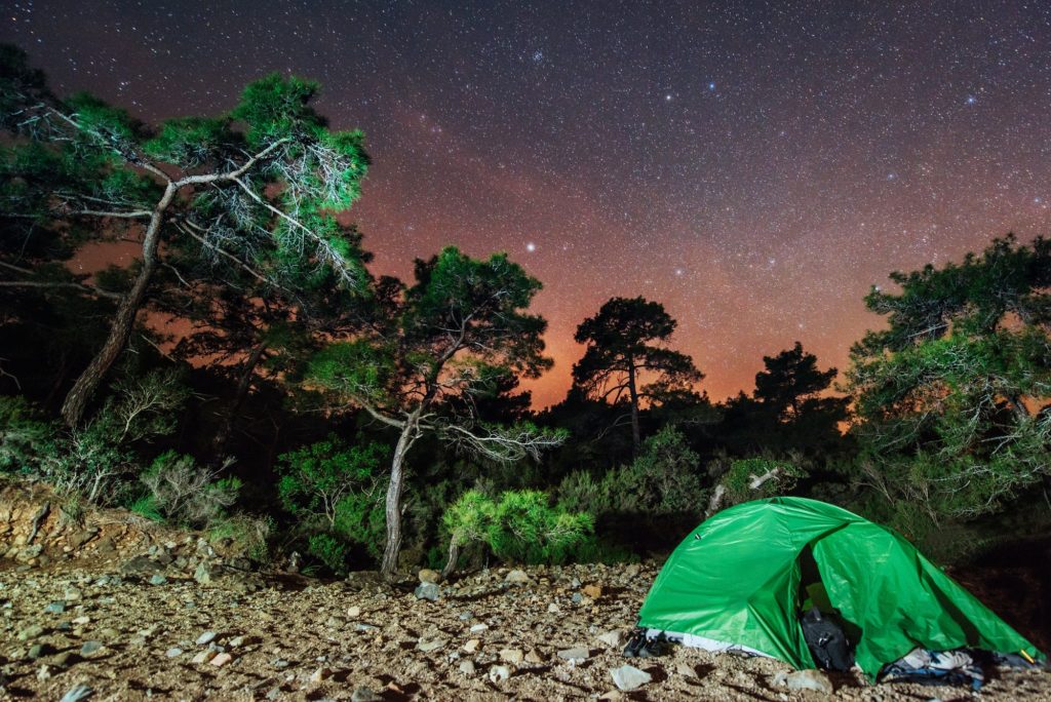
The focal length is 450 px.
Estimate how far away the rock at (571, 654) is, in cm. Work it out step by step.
Opposite edges: (557, 655), (589, 655)
True span ≈ 29.9 cm
Span in pixels = 589 − 557 = 32 px
Distance = focal length × true span ÷ span in pixels = 450 × 29.9 ÷ 32 = 420.5 cm
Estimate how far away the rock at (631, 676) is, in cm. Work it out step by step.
Opposite edges: (611, 678), (652, 678)
True span ≈ 32.9 cm
Span in pixels = 652 − 611 = 41 px
Distance = focal length × true span ÷ span in pixels = 450 × 32.9 ÷ 41 = 361.1 cm
